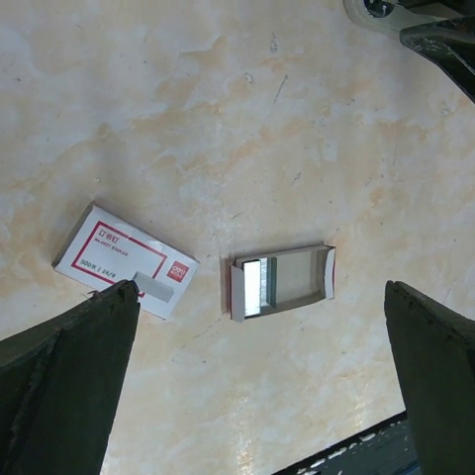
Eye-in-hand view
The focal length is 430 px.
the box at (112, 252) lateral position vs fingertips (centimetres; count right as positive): -8
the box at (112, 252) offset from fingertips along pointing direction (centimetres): 5
